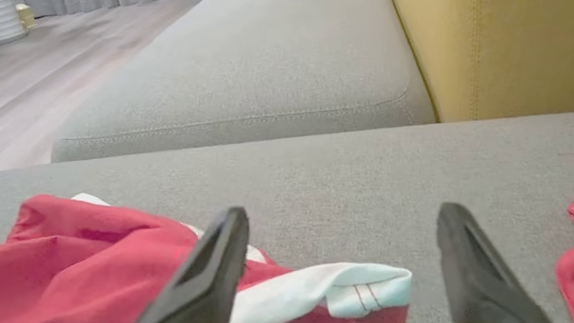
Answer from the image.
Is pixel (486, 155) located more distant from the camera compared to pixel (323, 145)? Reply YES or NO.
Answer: NO
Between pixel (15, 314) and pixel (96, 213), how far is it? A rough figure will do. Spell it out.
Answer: six centimetres
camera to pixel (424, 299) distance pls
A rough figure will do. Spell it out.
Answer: twenty-five centimetres
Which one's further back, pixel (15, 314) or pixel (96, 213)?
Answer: pixel (96, 213)
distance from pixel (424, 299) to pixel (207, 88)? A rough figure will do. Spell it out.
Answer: fifty-two centimetres
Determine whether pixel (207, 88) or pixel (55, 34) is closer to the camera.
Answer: pixel (207, 88)
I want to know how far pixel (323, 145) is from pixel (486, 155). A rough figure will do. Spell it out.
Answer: fifteen centimetres
